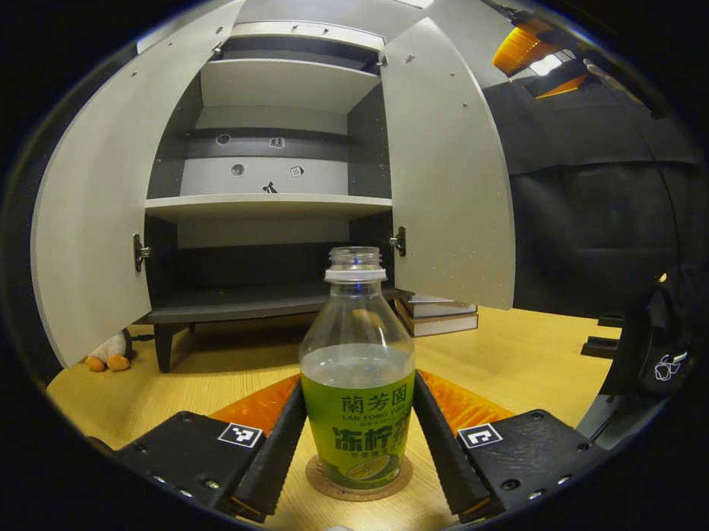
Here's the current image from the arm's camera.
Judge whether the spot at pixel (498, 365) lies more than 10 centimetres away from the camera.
Yes.

